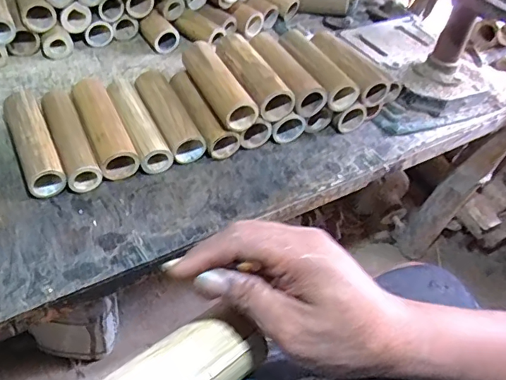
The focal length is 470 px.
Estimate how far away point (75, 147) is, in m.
0.670
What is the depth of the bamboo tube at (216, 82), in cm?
73.1
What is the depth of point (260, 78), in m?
0.730
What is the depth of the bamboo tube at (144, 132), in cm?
73.0
